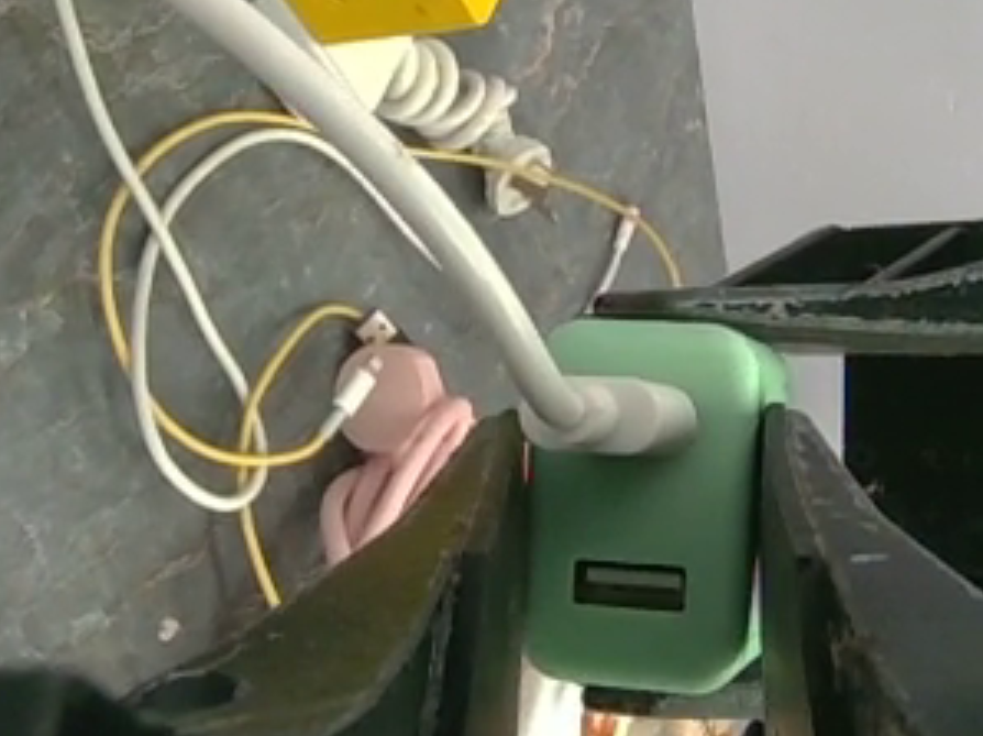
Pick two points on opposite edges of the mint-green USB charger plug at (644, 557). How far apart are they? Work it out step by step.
Actual span ~ 3.9 cm
Endpoints: (629, 689), (671, 325)
Span in pixels = sqrt((671 - 629)**2 + (689 - 325)**2) = 366 px
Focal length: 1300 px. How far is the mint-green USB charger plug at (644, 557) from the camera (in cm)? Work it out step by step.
Distance = focal length * actual span / span in pixels = 1300 * 3.9 / 366 = 13.9 cm
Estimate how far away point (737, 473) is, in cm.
13.9
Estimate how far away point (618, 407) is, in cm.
13.4
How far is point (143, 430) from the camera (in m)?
0.354
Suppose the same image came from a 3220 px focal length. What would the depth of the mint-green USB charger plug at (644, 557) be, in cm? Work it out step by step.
Distance = focal length * actual span / span in pixels = 3220 * 3.9 / 366 = 34.3 cm
